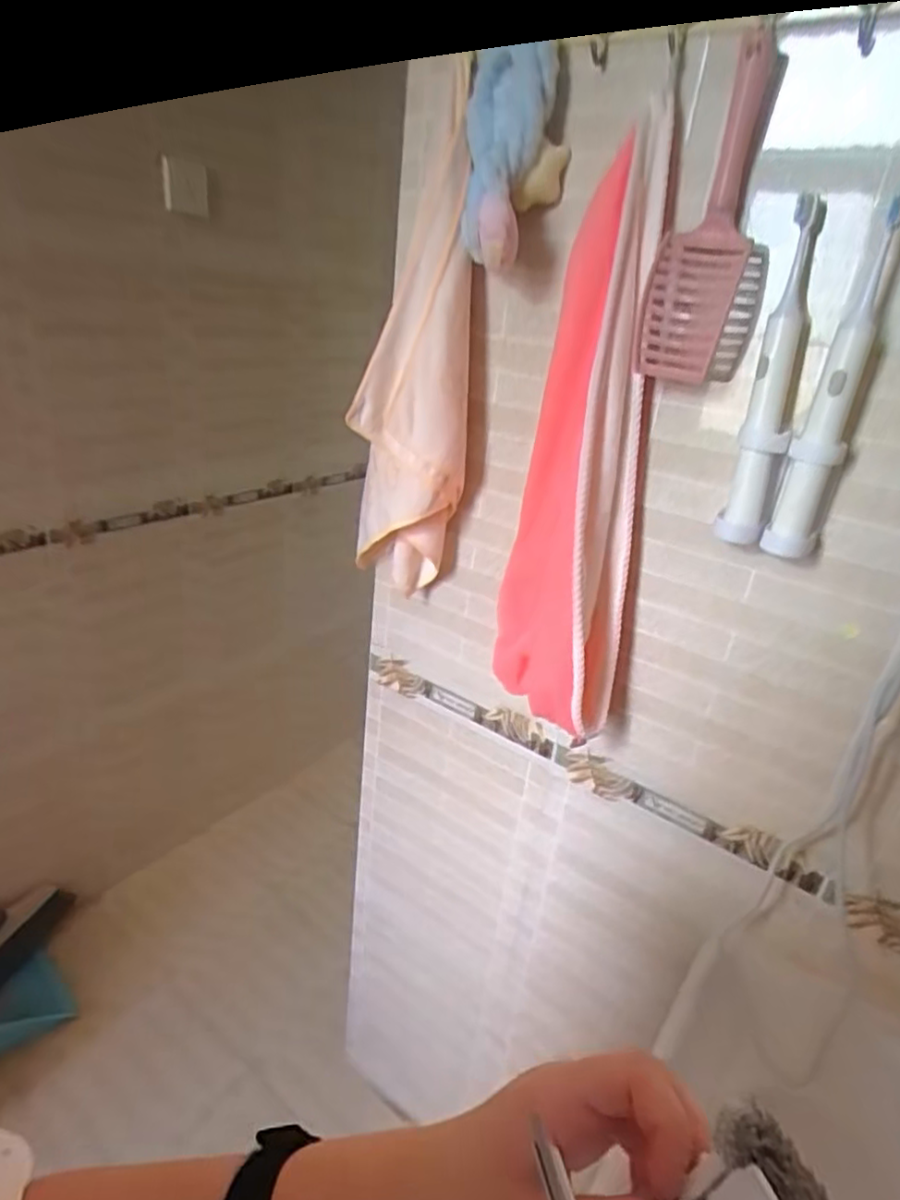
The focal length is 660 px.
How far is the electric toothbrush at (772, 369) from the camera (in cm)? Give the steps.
Edges: (823, 199), (736, 545)
True size parallel to the image plane ≈ 28.7 cm
Size in pixels = √((823 - 736)² + (545 - 199)²) = 357 px
Depth = focal length × true size / size in pixels = 660 × 28.7 / 357 = 53.1 cm
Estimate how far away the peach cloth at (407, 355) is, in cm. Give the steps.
Edges: (453, 57), (433, 581)
True size parallel to the image plane ≈ 55.5 cm
Size in pixels = √((453 - 433)² + (581 - 57)²) = 524 px
Depth = focal length × true size / size in pixels = 660 × 55.5 / 524 = 69.9 cm
